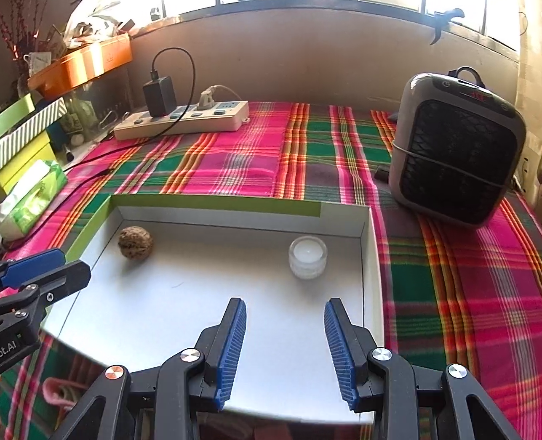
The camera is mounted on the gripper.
If I'm looking through this camera, how far away is the grey fan heater at (455, 150)? Answer in m. A rough figure will do. Answer: From the lens, the grey fan heater at (455, 150) is about 0.16m away.
Distance between the surface at (432, 184) and the grey fan heater at (455, 150) please
Answer in m. A rough figure will do. Answer: The real-world distance between the surface at (432, 184) and the grey fan heater at (455, 150) is approximately 0.04m.
What is the depth value of the white candle at (308, 257)? Answer in m. A rough figure will do. Answer: By my estimate, the white candle at (308, 257) is 0.17m from the camera.
From where the camera is, is the surface at (432, 184) the more distant one compared to the surface at (163, 373)? Answer: Yep
